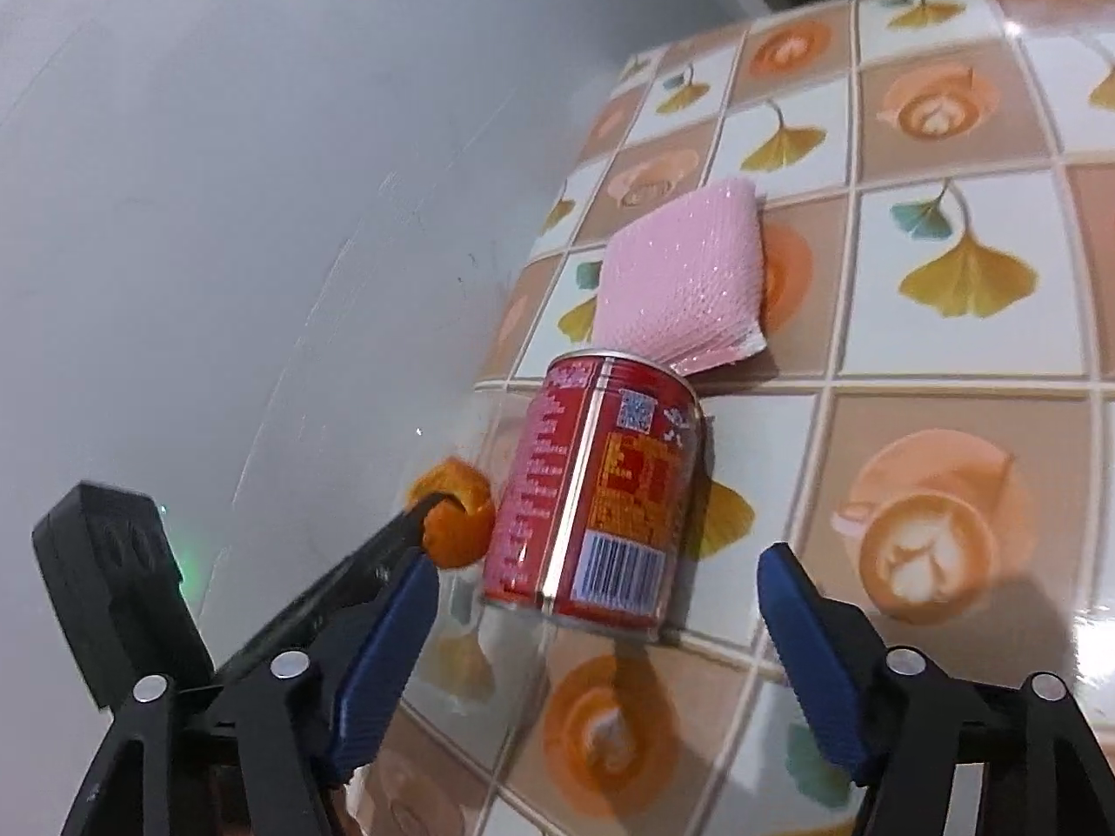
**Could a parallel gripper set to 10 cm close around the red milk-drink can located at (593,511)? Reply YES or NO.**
YES

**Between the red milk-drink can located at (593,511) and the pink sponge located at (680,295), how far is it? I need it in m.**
0.105 m

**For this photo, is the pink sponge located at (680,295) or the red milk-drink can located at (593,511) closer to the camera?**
the red milk-drink can

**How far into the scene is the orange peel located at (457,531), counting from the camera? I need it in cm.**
18.1 cm

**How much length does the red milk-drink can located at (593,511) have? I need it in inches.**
3.6 in

